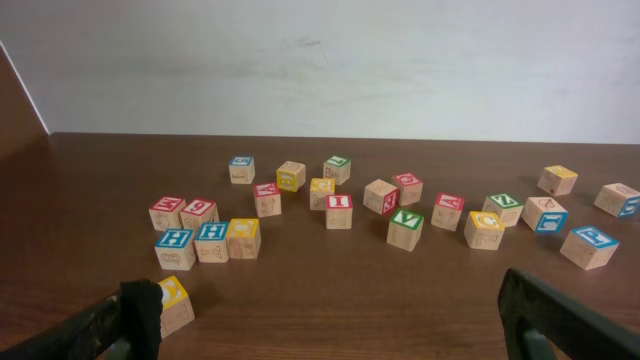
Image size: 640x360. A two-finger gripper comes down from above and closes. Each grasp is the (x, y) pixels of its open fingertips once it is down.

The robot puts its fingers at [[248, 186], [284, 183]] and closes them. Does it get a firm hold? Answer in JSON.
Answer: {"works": false, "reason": "misses"}

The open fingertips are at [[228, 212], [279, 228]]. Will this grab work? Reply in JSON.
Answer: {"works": false, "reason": "misses"}

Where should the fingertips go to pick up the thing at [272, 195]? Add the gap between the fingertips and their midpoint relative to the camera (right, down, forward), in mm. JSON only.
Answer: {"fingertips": [[248, 207], [288, 202]], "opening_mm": 53, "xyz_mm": [-68, 31, 430]}

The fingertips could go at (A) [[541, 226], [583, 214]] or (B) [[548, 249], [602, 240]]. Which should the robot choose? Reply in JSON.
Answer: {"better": "B", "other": "misses"}

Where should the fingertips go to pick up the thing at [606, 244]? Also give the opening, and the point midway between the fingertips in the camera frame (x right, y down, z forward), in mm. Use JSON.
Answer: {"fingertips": [[554, 233], [622, 276]], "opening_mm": 71, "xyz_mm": [289, 78, 350]}

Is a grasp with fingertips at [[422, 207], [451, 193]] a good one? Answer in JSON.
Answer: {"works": false, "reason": "slips"}

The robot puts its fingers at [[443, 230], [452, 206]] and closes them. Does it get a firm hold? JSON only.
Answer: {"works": true}

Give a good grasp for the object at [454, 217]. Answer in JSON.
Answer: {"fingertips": [[425, 213], [465, 217]]}

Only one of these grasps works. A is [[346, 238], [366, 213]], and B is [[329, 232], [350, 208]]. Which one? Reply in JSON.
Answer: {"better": "B", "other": "slips"}

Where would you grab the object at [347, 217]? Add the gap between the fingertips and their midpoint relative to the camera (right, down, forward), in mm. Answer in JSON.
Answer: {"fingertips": [[314, 220], [362, 216]], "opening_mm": 60, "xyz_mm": [23, 46, 402]}

